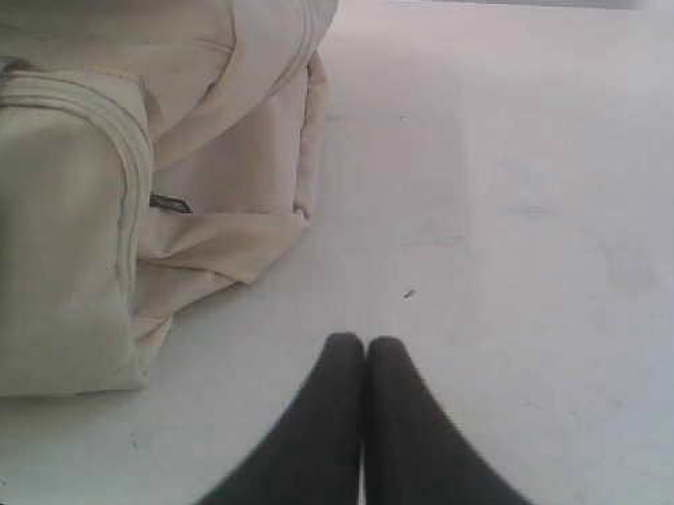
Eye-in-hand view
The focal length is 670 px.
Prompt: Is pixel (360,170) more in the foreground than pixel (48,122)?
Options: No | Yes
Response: No

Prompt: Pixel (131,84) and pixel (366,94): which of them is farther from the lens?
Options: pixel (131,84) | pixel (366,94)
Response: pixel (366,94)

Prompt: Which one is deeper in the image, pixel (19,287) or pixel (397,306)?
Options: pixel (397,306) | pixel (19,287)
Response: pixel (397,306)

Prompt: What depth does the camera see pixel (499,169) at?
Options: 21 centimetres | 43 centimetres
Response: 43 centimetres

